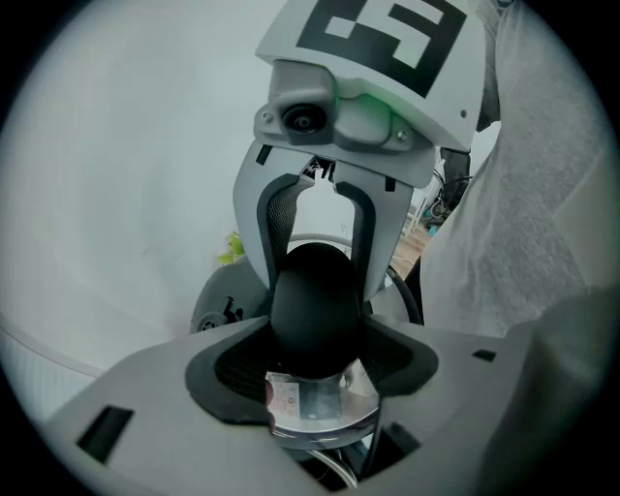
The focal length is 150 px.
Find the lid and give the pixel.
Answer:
[319, 401]

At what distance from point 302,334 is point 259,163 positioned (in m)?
0.12

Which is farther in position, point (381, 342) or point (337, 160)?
point (337, 160)

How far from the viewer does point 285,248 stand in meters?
0.13

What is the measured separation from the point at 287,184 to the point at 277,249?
2.07 inches

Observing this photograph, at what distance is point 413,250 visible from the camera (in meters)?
1.35

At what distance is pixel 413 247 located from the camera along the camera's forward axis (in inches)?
53.78

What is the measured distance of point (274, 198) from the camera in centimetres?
10.6

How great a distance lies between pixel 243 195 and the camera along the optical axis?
10.4 centimetres

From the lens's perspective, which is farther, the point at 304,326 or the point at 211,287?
the point at 211,287

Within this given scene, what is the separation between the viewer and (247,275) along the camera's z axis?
13.9 centimetres

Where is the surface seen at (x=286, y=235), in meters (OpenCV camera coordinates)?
(-0.022, -0.009, 0.129)

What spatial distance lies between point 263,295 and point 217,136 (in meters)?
0.46

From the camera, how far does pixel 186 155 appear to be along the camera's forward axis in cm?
28.8

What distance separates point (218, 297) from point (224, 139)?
44.9 centimetres

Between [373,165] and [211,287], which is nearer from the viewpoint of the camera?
[373,165]

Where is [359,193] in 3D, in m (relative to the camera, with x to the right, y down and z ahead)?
(0.034, -0.036, 0.095)

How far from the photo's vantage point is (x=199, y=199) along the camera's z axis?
0.38 meters
